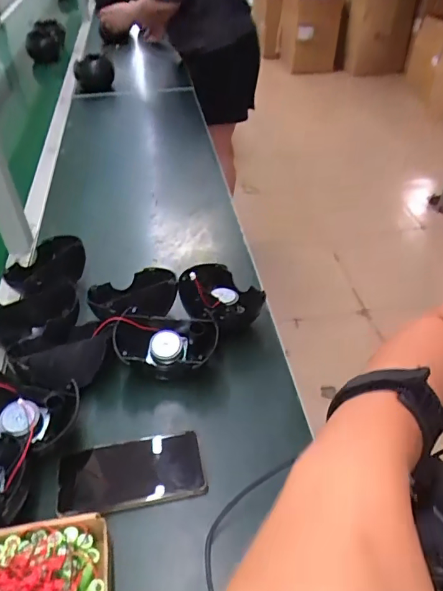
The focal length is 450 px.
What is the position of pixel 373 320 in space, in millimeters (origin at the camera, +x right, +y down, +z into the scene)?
(588, 97, 1739)

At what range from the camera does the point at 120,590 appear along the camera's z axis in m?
0.440

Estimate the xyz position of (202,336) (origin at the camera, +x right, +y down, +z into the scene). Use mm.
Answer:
(-25, 55, 602)

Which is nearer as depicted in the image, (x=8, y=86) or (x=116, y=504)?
(x=116, y=504)

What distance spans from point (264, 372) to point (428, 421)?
416 mm

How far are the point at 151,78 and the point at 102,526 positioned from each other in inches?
79.59

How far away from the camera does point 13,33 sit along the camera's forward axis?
6.915 feet

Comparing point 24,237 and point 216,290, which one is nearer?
point 216,290

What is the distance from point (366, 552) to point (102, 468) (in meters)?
0.441

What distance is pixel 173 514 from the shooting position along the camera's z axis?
0.492 m

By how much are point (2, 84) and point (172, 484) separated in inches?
103.08

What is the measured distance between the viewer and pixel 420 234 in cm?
230.7

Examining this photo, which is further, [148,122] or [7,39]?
[7,39]

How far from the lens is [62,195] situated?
149.0cm

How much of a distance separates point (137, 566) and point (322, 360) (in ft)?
4.567

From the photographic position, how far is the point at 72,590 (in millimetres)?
391

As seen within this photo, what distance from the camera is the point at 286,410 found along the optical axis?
600 millimetres

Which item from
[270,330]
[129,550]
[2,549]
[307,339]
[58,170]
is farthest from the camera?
[307,339]

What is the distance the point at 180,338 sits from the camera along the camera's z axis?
2.054 feet

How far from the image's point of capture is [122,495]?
494 millimetres

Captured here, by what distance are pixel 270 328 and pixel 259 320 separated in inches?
0.81

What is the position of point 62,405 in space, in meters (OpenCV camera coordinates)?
(-0.184, 0.128, 0.520)

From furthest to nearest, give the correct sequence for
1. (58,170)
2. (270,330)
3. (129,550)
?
(58,170)
(270,330)
(129,550)
